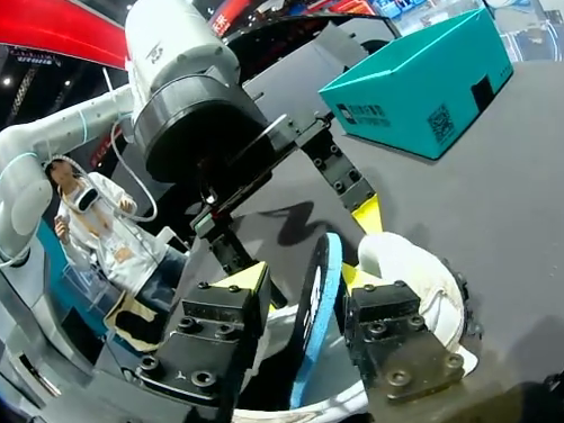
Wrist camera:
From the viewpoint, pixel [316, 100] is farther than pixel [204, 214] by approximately 214 centimetres.
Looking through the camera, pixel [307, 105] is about 234 centimetres away.
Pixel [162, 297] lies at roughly 111 centimetres from the camera.
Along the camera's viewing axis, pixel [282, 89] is 224 centimetres out.
